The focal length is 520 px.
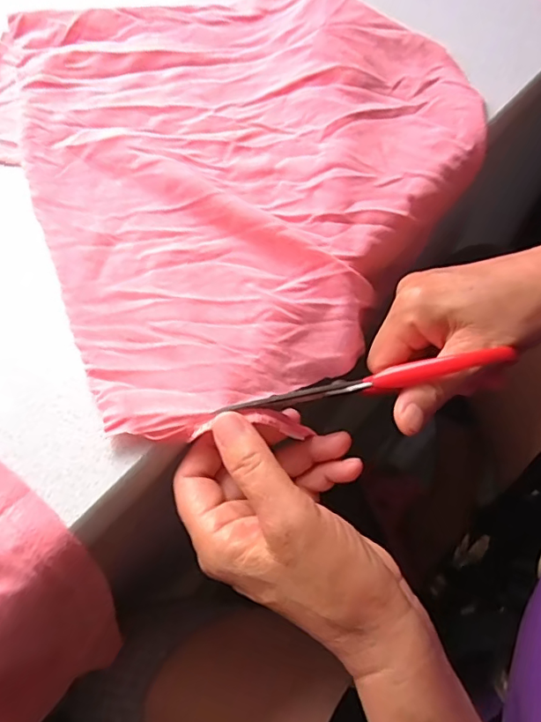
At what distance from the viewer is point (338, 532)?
0.219m

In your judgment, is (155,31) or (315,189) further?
(155,31)

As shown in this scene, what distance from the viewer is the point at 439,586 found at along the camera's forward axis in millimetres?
442

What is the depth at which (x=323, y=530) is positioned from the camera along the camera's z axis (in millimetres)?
214

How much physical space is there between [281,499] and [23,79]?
337 millimetres

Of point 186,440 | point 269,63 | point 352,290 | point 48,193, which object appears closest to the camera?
point 186,440

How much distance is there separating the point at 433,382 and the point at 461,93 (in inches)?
8.86

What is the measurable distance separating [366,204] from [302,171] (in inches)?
1.80

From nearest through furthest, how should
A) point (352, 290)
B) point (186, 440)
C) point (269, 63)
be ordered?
point (186, 440), point (352, 290), point (269, 63)

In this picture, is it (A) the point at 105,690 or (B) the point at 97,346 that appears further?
(A) the point at 105,690

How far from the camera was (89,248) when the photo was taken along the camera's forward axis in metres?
0.312

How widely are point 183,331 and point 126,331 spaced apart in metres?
0.032

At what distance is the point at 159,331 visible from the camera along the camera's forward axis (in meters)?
0.285

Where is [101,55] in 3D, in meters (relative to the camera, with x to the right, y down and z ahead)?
(-0.116, -0.212, 0.372)

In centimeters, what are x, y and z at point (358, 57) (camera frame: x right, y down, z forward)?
(6.1, -20.9, 35.8)

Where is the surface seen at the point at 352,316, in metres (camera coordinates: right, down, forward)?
(0.047, -0.025, 0.295)

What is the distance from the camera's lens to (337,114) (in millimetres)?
343

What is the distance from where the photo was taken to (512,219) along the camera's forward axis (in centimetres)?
104.6

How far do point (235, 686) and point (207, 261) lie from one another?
311 millimetres

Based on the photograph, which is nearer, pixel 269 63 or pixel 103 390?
pixel 103 390

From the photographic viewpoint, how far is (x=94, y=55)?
0.372m

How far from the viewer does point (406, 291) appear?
283 millimetres

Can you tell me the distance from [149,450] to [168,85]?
10.10 inches
